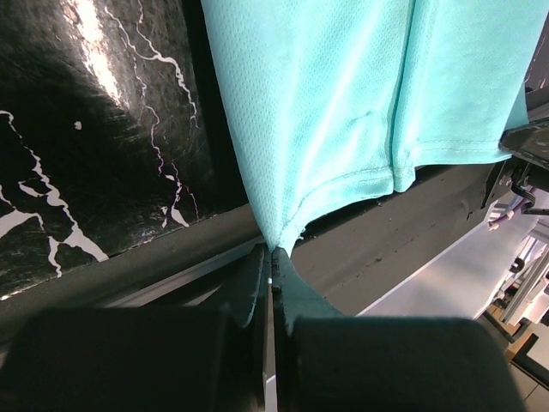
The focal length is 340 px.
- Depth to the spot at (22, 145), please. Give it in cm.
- 9.4 cm
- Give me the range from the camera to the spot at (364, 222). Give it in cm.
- 23.6 cm
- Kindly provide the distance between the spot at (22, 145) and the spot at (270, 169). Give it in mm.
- 82 mm
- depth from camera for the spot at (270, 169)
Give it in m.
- 0.137 m
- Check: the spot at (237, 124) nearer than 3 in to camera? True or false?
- false
